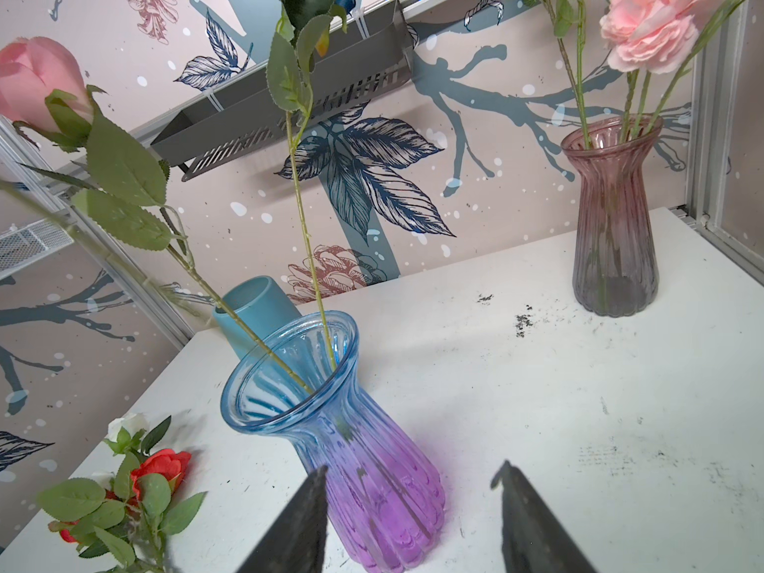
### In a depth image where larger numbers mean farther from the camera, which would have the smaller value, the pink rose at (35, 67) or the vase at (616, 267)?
the pink rose

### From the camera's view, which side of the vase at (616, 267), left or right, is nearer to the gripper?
left

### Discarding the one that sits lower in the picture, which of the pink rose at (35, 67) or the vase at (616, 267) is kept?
the pink rose

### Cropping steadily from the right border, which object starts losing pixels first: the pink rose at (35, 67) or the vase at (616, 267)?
the vase

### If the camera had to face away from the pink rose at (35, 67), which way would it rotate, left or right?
right

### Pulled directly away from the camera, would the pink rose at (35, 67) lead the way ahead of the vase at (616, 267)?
no

